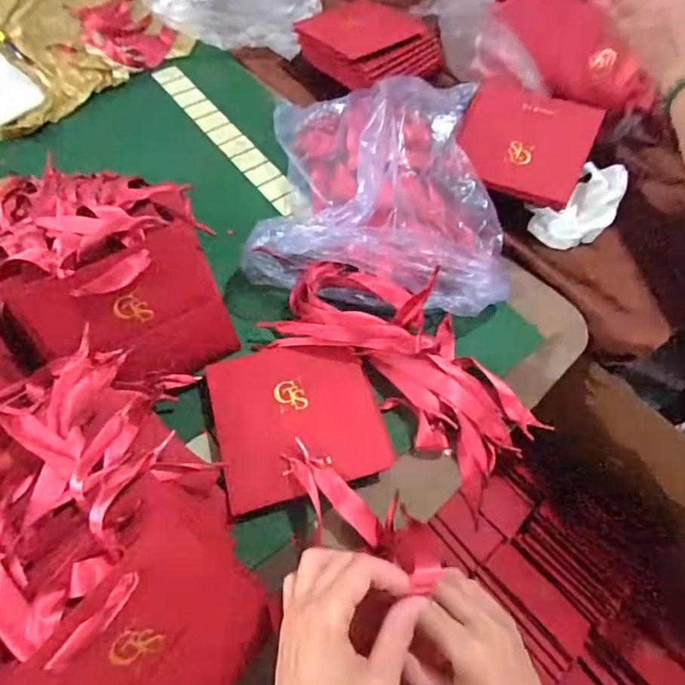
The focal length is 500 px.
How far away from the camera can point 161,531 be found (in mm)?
375

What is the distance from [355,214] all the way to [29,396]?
0.326 metres

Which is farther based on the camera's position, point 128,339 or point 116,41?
point 116,41

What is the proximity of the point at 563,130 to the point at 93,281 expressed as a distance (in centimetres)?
51.8

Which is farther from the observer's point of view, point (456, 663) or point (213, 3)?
point (213, 3)

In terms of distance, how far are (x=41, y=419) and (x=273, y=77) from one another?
57.9 centimetres

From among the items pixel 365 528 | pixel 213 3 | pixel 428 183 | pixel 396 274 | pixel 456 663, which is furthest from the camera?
pixel 213 3

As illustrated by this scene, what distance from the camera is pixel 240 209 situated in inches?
23.24

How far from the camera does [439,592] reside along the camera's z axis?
0.351 m

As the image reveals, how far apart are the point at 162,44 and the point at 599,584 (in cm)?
95.1

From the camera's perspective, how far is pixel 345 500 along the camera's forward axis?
1.341 feet

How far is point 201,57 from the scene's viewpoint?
29.82 inches

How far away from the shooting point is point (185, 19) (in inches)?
27.52

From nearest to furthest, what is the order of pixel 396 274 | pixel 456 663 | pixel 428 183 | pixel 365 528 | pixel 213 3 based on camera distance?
1. pixel 456 663
2. pixel 365 528
3. pixel 396 274
4. pixel 428 183
5. pixel 213 3

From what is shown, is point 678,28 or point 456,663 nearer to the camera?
point 456,663

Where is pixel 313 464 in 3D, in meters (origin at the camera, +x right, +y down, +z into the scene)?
(-0.024, 0.102, 0.418)

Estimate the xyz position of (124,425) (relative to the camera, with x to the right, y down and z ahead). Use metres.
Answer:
(-0.166, 0.063, 0.380)

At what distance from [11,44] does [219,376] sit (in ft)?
2.046

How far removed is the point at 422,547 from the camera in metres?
0.392

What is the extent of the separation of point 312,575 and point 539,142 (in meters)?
0.530

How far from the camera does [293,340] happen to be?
48.8cm

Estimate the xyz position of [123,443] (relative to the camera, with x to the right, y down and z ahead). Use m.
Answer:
(-0.165, 0.076, 0.374)

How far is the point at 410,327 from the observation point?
1.576 ft
